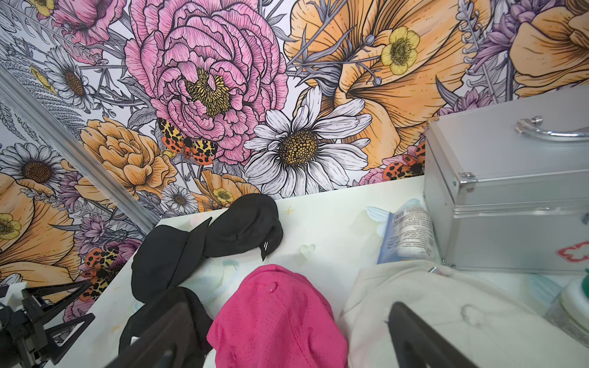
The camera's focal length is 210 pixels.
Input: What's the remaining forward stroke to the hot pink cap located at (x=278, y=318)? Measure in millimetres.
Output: 103 mm
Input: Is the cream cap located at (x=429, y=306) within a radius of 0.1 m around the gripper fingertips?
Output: no
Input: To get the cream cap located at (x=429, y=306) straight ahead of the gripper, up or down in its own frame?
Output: down
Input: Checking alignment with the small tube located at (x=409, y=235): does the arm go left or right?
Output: right
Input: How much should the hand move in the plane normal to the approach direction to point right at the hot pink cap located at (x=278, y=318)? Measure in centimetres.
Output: left: 1.5 cm, down: 16.0 cm
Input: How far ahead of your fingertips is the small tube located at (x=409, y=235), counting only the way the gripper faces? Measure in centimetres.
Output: 21.3 cm
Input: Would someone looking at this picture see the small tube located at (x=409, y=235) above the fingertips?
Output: yes
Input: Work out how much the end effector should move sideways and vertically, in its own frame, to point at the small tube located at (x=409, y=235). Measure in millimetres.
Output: right: 197 mm, down: 123 mm
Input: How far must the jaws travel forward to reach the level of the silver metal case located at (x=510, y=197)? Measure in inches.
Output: 5.2 in
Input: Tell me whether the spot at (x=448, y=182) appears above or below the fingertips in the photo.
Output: above
